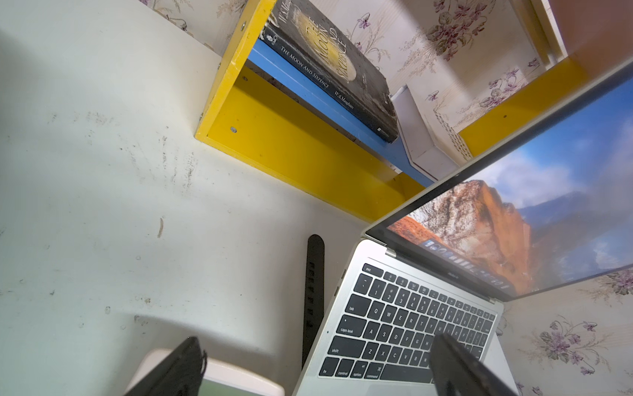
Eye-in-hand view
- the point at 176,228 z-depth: 27.1 cm
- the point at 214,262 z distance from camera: 27.8 cm
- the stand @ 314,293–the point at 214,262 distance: 13.4 cm
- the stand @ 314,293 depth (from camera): 33.2 cm
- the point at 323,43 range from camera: 33.4 cm
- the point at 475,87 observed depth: 57.7 cm
